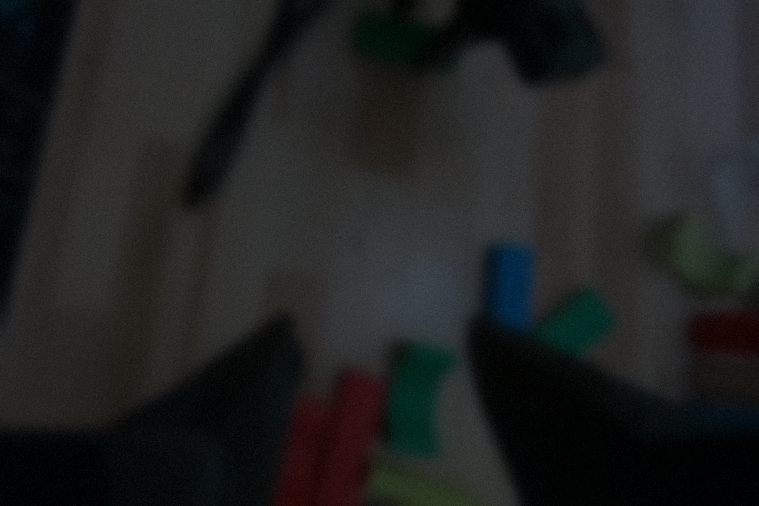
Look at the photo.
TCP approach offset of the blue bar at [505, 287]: 0.167 meters
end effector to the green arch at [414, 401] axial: 0.120 meters
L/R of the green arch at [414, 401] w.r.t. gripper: right
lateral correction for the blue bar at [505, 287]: right
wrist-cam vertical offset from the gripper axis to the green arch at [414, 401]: down: 0.115 meters
